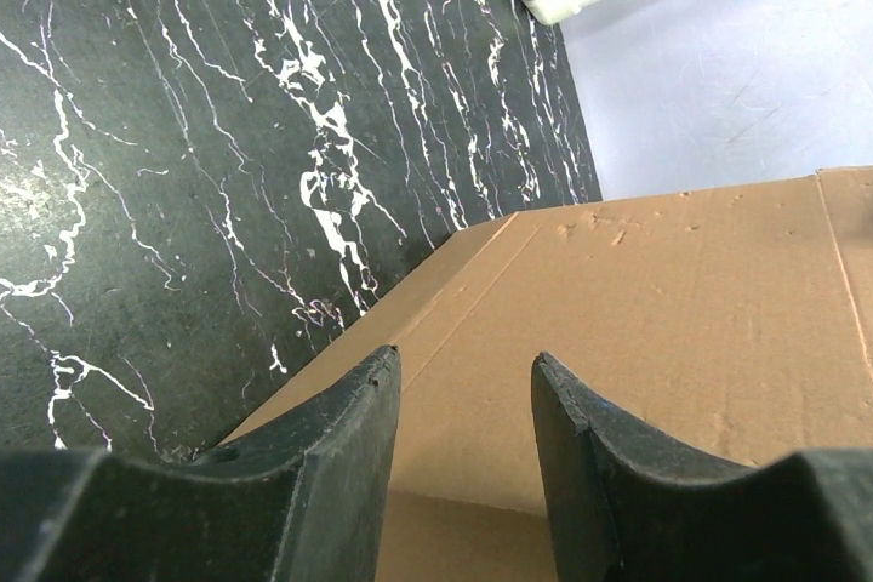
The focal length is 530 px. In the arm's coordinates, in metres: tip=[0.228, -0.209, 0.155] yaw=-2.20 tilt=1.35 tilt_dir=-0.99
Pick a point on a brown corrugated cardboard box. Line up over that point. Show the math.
Brown corrugated cardboard box: at (769, 312)
Where the gripper would land: (184, 384)
Error right in the picture ≈ 0.082 m
Error up in the picture ≈ 0.021 m
Picture right, in the arm's axes = (cos(yaw), sin(yaw)) = (cos(-2.20), sin(-2.20)) = (-0.589, -0.808)
Picture up, in the arm's axes = (-sin(yaw), cos(yaw)) = (0.808, -0.589)
Move = error right * picture right + error up * picture up = 0.082 * (-0.589, -0.808) + 0.021 * (0.808, -0.589) = (-0.031, -0.079) m
Target = tip + move = (0.228, -0.209) + (-0.031, -0.079) = (0.197, -0.288) m
Distance to move = sqrt((-0.031)^2 + (-0.079)^2) = 0.085 m
Lined up before the move (within 0.02 m)? 0.085 >= 0.02, so no
